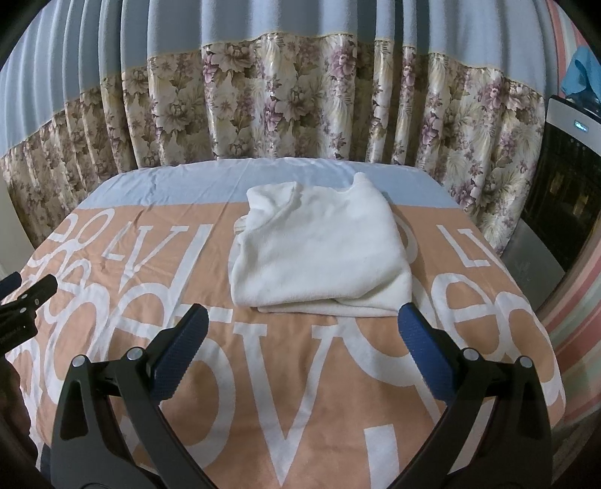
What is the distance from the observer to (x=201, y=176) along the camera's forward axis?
1.746 ft

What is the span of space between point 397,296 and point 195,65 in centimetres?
96.5

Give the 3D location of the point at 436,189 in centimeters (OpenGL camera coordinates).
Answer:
(34.5, 13.1, -50.8)

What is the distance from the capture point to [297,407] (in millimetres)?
162

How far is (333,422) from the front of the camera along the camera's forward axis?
0.15m

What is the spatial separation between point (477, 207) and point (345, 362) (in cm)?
79.7

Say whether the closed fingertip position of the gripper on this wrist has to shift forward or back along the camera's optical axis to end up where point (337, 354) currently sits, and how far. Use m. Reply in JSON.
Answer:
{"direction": "forward", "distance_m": 0.076}

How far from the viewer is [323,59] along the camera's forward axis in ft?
1.95

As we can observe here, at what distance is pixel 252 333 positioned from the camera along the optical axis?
0.22m

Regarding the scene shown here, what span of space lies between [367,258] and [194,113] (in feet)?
2.88

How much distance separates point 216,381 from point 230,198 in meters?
0.35

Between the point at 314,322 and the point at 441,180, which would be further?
the point at 441,180

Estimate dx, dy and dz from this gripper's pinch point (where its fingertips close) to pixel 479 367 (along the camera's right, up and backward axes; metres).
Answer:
(0.061, -0.008, 0.076)

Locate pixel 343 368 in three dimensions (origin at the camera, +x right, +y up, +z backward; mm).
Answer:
(41, -121, -193)

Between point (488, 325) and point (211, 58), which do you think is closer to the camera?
point (488, 325)

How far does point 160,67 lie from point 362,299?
91.9 centimetres

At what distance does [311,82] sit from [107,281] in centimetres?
80.8

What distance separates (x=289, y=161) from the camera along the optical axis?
0.60 meters

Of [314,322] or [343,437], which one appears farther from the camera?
[314,322]

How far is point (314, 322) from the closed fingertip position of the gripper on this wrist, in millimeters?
118

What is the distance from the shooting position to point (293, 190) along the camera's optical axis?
363mm

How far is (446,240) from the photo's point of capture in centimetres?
34.4

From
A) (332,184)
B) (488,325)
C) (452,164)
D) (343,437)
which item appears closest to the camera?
(343,437)

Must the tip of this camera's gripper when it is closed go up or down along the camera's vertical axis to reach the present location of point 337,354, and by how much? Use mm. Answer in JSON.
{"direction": "down", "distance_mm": 74}

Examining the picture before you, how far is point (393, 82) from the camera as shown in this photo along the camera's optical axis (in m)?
0.59

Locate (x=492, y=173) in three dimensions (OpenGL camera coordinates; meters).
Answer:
(0.685, 0.239, -0.589)

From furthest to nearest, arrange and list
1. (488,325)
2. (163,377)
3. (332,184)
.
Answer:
(332,184)
(488,325)
(163,377)
